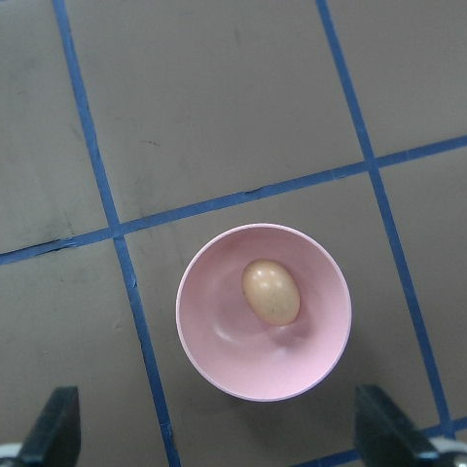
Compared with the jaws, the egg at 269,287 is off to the right.
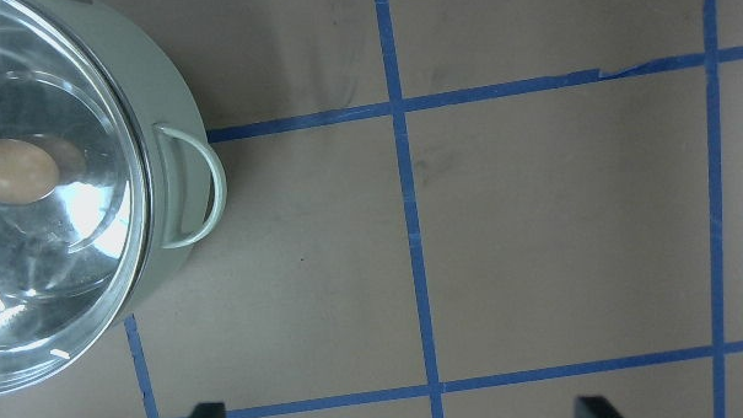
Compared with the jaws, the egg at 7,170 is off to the left.
